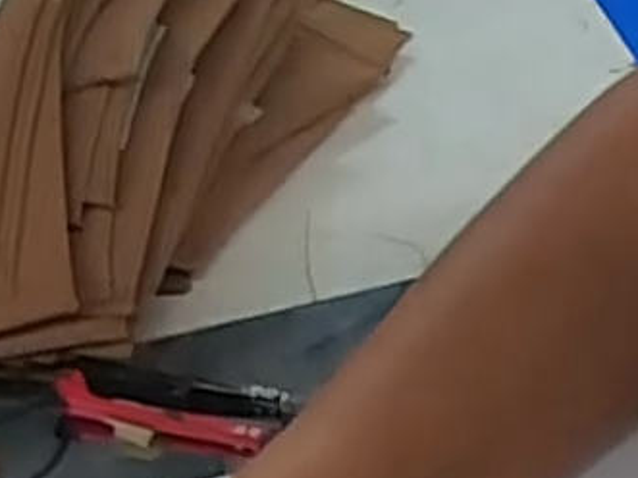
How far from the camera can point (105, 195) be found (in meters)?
0.421

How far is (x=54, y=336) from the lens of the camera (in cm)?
40.9

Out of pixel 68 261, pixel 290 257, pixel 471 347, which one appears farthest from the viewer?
pixel 290 257

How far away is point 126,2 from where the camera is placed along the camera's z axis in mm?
461

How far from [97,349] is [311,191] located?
0.116 metres

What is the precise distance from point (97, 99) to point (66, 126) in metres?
0.015

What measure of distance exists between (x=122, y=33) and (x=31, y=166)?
65 millimetres

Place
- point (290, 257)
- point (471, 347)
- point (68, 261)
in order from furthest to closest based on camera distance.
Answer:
point (290, 257) → point (68, 261) → point (471, 347)

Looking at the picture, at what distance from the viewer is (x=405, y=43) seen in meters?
0.568

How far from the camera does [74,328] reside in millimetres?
406

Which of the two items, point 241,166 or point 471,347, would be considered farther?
point 241,166

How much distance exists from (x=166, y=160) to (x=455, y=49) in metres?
0.178

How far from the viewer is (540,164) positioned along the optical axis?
0.346 meters

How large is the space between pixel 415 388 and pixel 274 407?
0.287ft

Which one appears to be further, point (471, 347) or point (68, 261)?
point (68, 261)

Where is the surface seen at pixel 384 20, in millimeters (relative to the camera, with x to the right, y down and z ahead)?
(33, -110, 588)

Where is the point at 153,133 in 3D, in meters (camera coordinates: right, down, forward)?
(-0.057, -0.038, 0.440)

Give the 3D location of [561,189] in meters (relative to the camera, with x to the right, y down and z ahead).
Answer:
(0.069, -0.014, 0.331)

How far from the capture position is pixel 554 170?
341 millimetres

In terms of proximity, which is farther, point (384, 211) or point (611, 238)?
point (384, 211)

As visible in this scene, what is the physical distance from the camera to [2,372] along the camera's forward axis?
42.5 centimetres

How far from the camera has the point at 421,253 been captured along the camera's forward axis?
0.462 m

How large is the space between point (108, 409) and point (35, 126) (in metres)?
0.098
